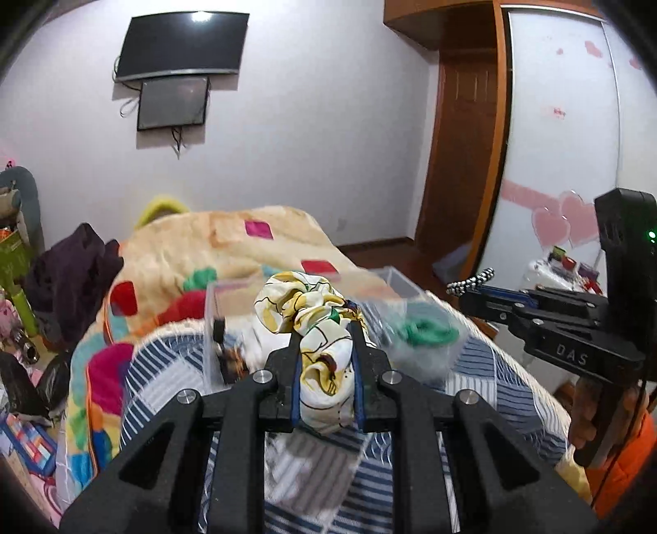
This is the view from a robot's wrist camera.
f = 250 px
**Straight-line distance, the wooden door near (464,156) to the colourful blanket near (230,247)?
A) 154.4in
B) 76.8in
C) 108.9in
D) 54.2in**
B) 76.8in

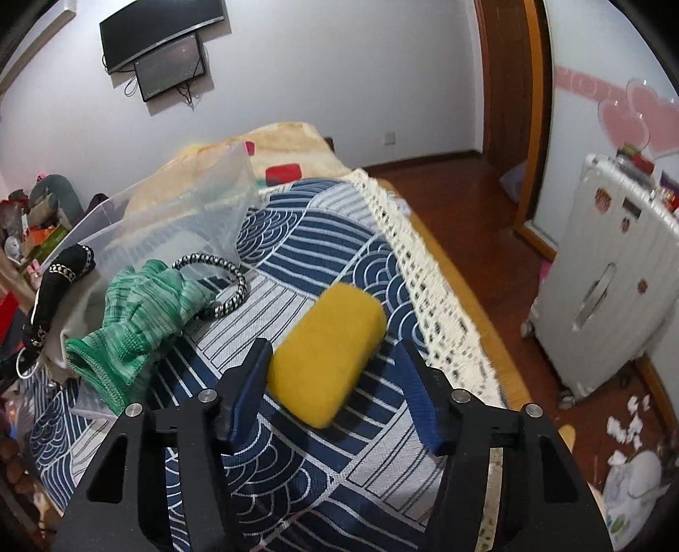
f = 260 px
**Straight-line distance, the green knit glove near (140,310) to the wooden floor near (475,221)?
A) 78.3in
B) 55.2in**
B) 55.2in

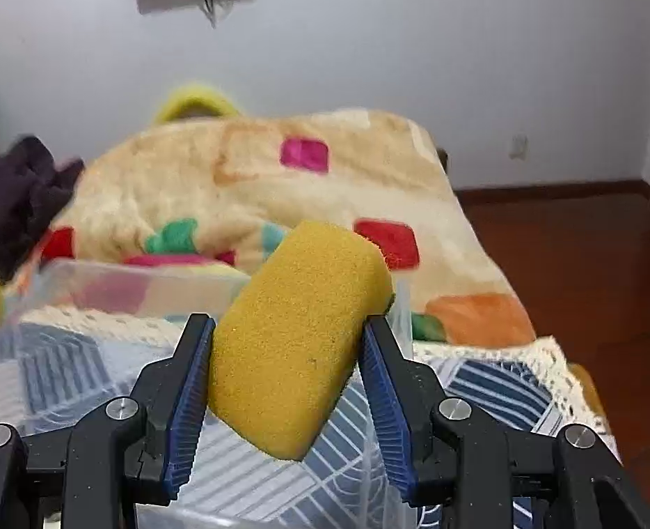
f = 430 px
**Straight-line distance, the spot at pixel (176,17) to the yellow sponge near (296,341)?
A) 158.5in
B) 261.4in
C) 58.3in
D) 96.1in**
C) 58.3in

